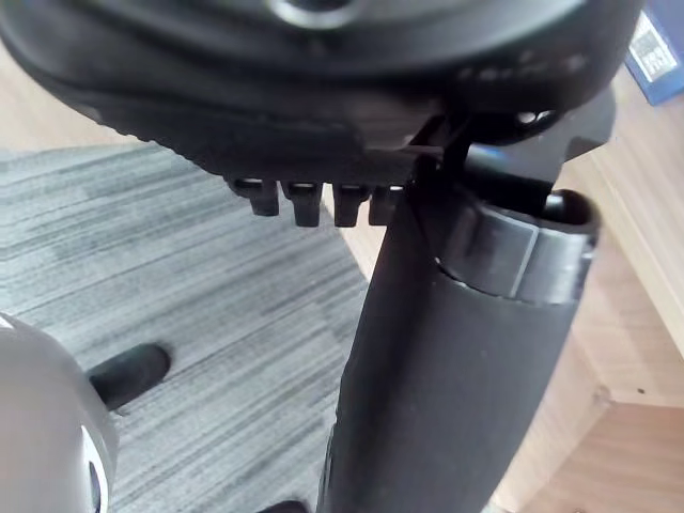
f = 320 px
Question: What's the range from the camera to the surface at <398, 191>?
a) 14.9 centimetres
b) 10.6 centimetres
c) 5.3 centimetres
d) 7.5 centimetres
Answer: b

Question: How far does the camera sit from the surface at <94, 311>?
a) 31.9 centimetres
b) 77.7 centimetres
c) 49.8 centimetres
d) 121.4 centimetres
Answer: c

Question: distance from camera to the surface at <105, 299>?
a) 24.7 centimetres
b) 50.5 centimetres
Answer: b

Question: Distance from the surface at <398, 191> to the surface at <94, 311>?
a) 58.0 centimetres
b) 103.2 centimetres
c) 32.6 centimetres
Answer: a

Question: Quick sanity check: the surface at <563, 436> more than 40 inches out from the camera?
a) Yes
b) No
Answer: b

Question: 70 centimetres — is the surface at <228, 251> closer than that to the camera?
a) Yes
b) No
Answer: a

